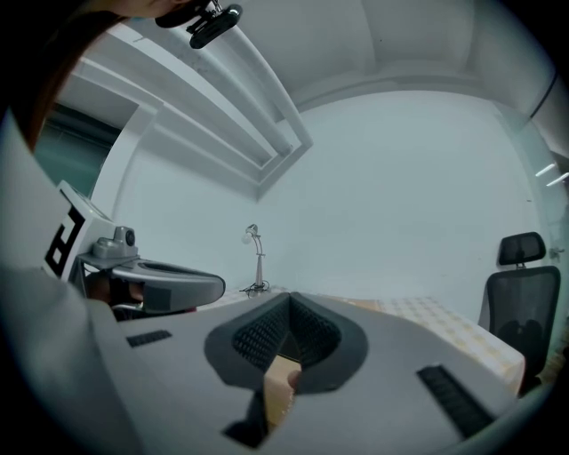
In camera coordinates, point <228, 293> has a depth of 701 mm.
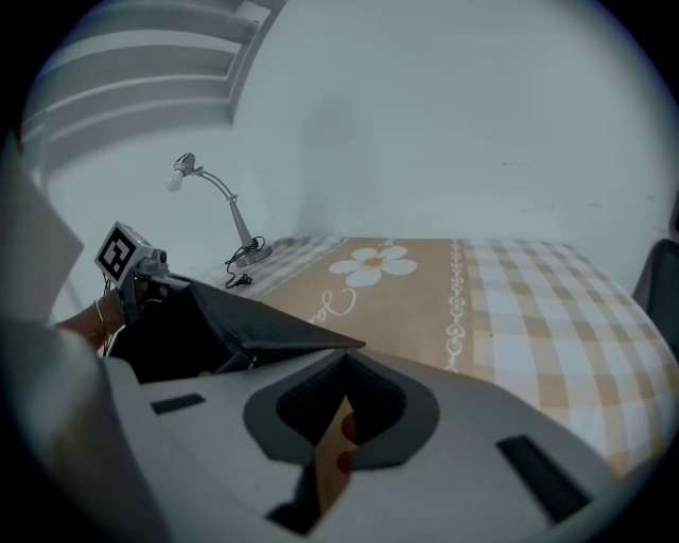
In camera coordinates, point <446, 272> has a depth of 234 mm.
